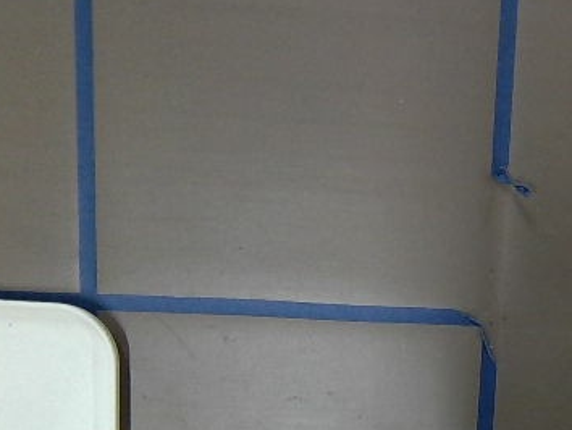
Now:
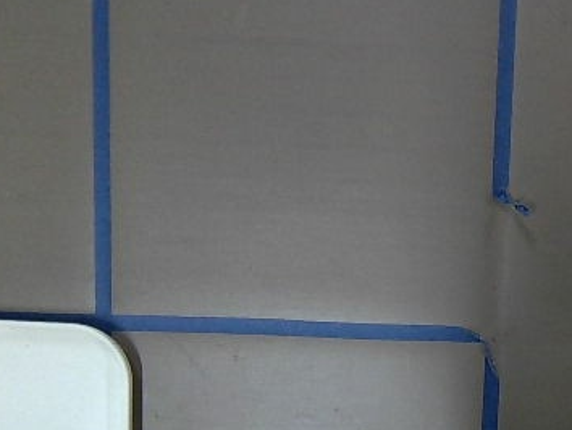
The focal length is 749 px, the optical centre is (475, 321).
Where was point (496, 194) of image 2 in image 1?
[496, 174]
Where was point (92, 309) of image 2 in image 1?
[77, 288]
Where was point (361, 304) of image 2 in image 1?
[355, 286]
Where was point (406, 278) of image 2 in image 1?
[401, 260]
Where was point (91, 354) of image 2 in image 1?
[76, 335]
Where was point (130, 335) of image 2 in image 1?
[116, 315]
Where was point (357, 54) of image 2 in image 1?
[352, 25]
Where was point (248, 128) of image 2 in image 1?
[238, 102]
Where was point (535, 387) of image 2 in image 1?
[533, 371]
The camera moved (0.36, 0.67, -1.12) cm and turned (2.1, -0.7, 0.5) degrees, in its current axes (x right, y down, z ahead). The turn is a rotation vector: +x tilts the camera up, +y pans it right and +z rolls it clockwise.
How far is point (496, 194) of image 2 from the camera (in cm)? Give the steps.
Match in image 1: (496, 174)
Lens distortion: small
With the camera's turn undone = (496, 174) rotated by (-2.1, 0.7, -0.5) degrees = (504, 202)
Shift in x = 504 - 496 = 8 px, too small to triangulate
Estimated depth ≈ 46.0 cm
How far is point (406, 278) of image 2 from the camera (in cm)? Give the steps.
Match in image 1: (401, 260)
Lens distortion: small
With the camera's turn undone = (401, 260) rotated by (-2.1, 0.7, -0.5) degrees = (410, 288)
Shift in y = 288 - 278 = 10 px
Pixels from centre = 288 - 321 = -33 px
Depth = (focal length × move down - pixels from centre × move ahead) / shift = (749 × 0.67 - (-33) × (-1.12)) / 10 = (501.83 - 36.96) / 10 = 464.87 / 10 = 46.5 cm
